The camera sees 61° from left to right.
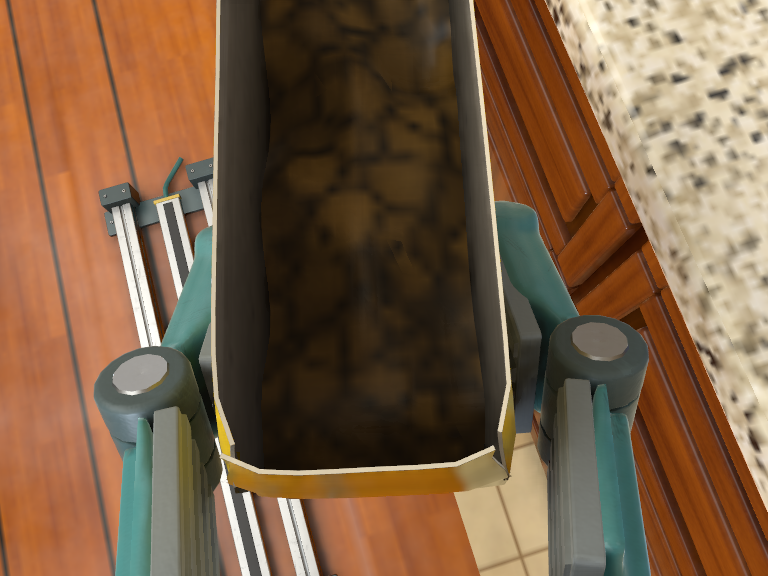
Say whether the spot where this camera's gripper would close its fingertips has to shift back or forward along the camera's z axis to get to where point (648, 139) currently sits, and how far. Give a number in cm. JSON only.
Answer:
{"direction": "forward", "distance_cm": 13.8}

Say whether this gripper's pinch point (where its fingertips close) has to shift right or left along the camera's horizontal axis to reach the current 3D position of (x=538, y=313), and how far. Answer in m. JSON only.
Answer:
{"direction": "right", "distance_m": 0.029}

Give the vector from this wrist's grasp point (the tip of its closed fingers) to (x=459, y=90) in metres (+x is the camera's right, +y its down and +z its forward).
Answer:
(0.019, -0.044, 0.005)

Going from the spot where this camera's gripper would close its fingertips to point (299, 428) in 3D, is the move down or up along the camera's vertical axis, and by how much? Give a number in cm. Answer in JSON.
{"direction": "down", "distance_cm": 2.4}

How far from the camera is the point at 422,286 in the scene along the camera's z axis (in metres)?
0.132

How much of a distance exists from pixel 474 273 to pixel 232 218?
0.162 feet

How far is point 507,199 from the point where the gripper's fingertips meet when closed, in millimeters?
835

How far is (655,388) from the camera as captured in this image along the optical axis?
2.074ft

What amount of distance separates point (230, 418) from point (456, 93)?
9.0cm

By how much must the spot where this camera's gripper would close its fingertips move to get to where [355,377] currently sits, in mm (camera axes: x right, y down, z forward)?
(-3, 15, -14)

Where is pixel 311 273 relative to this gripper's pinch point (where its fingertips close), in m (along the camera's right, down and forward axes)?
(-0.012, -0.004, -0.005)

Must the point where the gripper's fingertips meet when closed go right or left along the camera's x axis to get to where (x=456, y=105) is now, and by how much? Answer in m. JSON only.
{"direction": "right", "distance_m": 0.018}

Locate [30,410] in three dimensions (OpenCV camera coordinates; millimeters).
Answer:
(-756, 262, 1399)

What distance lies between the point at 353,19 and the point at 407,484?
10.8 cm

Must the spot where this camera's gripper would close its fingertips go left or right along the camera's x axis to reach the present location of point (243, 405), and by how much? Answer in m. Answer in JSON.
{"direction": "left", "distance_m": 0.020}

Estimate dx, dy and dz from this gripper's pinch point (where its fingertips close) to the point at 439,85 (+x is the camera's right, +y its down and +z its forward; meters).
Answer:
(0.015, -0.046, 0.009)

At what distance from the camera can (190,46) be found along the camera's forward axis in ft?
5.301

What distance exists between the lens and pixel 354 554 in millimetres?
1311

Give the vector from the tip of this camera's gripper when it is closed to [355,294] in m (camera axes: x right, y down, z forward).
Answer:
(-0.003, 0.000, -0.009)

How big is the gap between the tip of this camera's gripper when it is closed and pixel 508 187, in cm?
82.1
